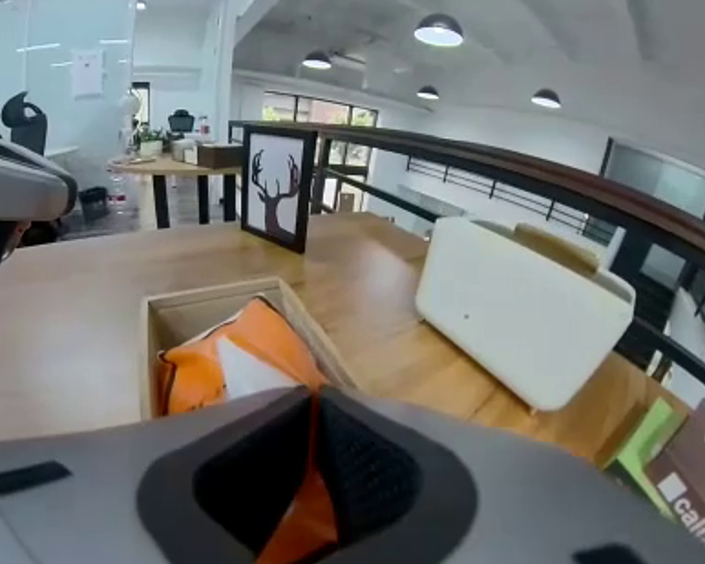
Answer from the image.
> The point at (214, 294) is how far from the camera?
0.20 m
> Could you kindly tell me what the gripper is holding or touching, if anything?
The gripper appears to be holding or touching an orange-and-white item that looks like a soft package.
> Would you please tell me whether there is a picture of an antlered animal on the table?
Yes, there is.
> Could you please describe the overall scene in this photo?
A gripper is working over a wooden table in a bright, open indoor space with dome-shaped hanging lamps. The tabletop has an open wooden box, a white appliance that looks like a toaster and a framed picture. A dark railing runs behind the table, and another table and office chairs are visible in the background.
